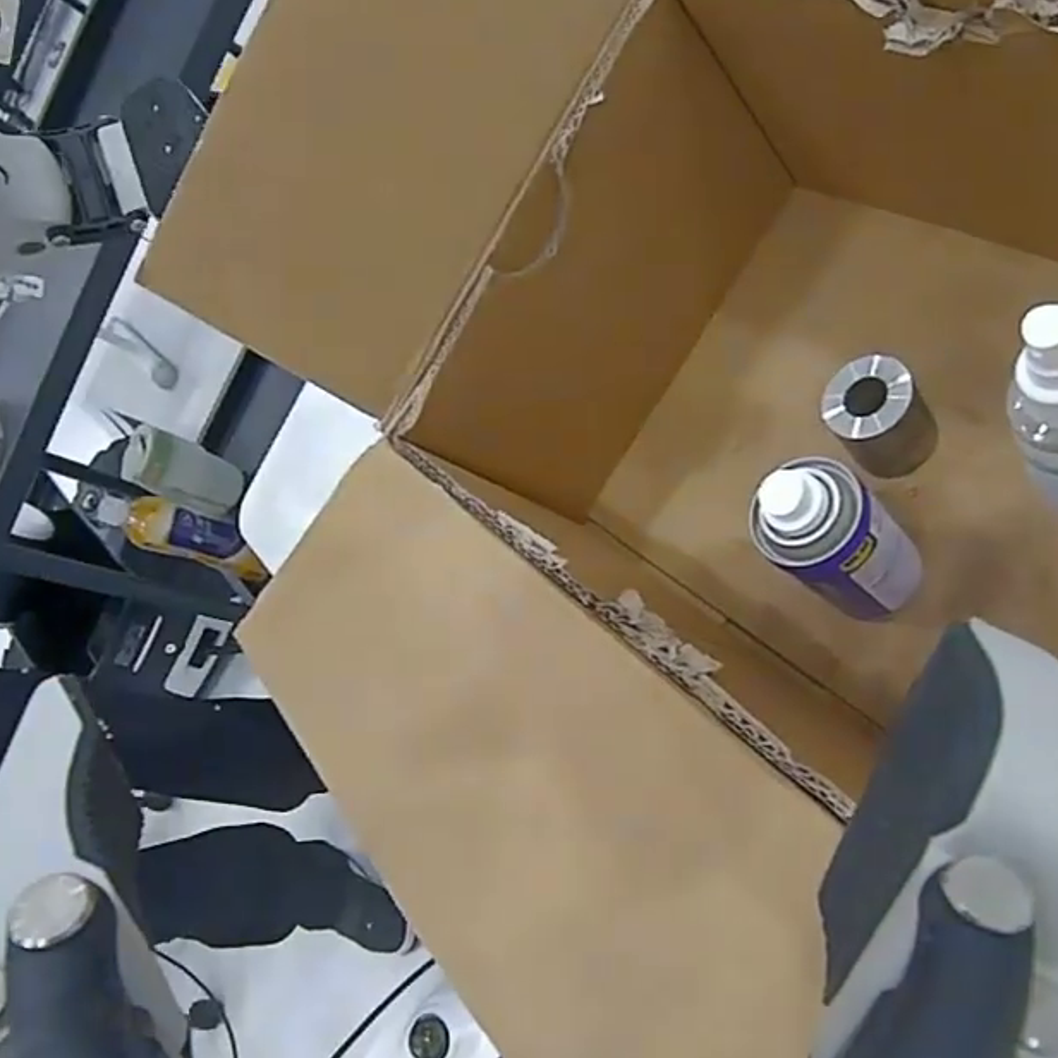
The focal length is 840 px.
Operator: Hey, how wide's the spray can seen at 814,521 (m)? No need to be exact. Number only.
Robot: 0.04
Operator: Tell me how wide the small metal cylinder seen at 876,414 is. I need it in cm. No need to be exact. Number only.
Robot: 4
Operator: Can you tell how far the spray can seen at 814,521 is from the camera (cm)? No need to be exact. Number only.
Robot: 31
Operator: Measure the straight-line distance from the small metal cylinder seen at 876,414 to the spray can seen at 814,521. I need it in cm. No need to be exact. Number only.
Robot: 8
